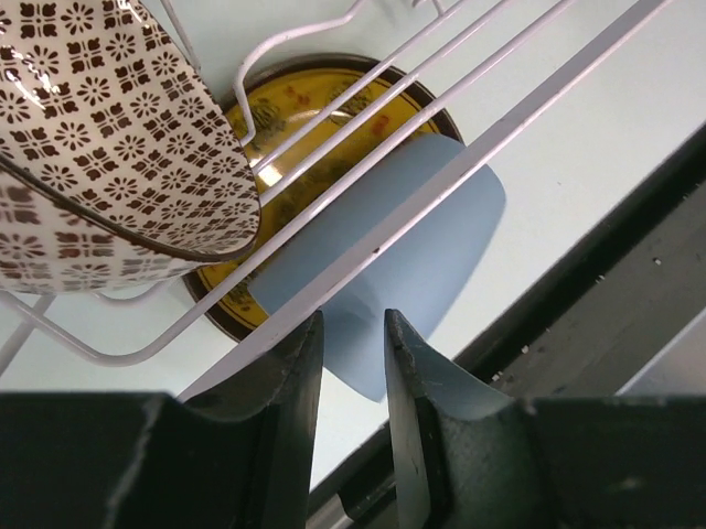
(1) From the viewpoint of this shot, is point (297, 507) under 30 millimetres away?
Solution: no
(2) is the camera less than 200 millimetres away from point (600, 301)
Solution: no
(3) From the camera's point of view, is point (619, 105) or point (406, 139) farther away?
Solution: point (619, 105)
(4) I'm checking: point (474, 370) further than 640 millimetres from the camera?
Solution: no
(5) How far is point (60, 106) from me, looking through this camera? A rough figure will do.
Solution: roughly 155 millimetres
